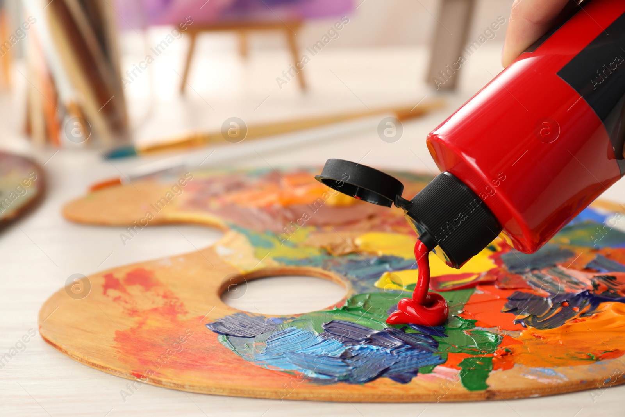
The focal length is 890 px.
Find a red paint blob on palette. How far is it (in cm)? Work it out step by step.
Position in the image: (421, 297)
Endpoints: (418, 324), (424, 244)
Apparent span = √((424 − 418)² + (324 − 244)²) = 80 px
Actual span ≈ 2.6 cm
Distance = focal length × actual span / apparent span = 890 × 2.6 / 80 = 28.9 cm
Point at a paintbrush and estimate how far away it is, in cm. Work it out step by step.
Position in the image: (271, 129)
Endpoints: (106, 154), (443, 104)
Apparent span = √((443 − 106)² + (154 − 104)²) = 341 px
Actual span ≈ 19.9 cm
Distance = focal length × actual span / apparent span = 890 × 19.9 / 341 = 51.9 cm
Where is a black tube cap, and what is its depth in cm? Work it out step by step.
Position in the image: (425, 210)
Endpoints: (325, 165), (493, 238)
Apparent span = √((493 − 325)² + (238 − 165)²) = 183 px
Actual span ≈ 5.6 cm
Distance = focal length × actual span / apparent span = 890 × 5.6 / 183 = 27.2 cm
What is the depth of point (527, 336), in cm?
28.3
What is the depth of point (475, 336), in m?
0.284
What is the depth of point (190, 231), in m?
0.388
